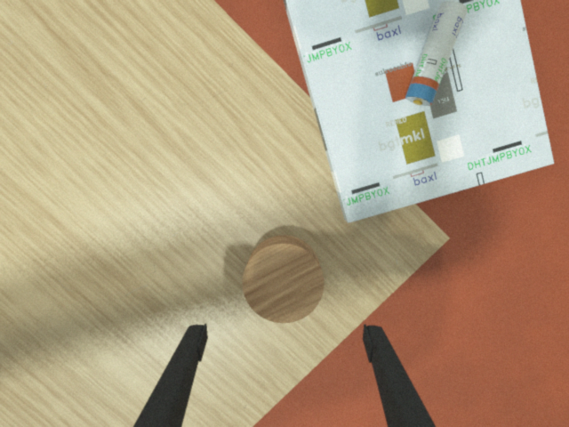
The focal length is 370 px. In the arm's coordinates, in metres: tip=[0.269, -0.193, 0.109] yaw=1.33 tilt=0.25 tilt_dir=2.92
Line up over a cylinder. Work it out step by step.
Cylinder: at (283, 279)
Where the gripper would land: (285, 299)
Offset right in the picture: about -0.002 m
Offset up in the picture: about 0.012 m
Picture right, in the arm's axes = (cos(yaw), sin(yaw)) = (cos(1.33), sin(1.33)) = (0.238, 0.971)
Picture up, in the arm's axes = (-sin(yaw), cos(yaw)) = (-0.971, 0.238)
Move = offset right * picture right + offset up * picture up = -0.002 * (0.238, 0.971) + 0.012 * (-0.971, 0.238) = (-0.012, 0.001) m
Target = tip + move = (0.269, -0.193) + (-0.012, 0.001) = (0.257, -0.192) m
Distance to move = sqrt((-0.012)^2 + 0.001^2) = 0.012 m
Lined up before moving (within 0.02 m)? 0.012 < 0.02, so yes
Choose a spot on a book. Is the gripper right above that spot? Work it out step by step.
Book: at (401, 133)
Where the gripper would land: (285, 299)
Offset right in the picture: about 0.064 m
Offset up in the picture: about 0.093 m
Picture right, in the arm's axes = (cos(yaw), sin(yaw)) = (cos(1.33), sin(1.33)) = (0.238, 0.971)
Picture up, in the arm's axes = (-sin(yaw), cos(yaw)) = (-0.971, 0.238)
Move = offset right * picture right + offset up * picture up = 0.064 * (0.238, 0.971) + 0.093 * (-0.971, 0.238) = (-0.075, 0.084) m
Target = tip + move = (0.269, -0.193) + (-0.075, 0.084) = (0.194, -0.109) m
Distance to move = sqrt((-0.075)^2 + 0.084^2) = 0.113 m
Lined up (within 0.02 m)? 0.113 >= 0.02, so no
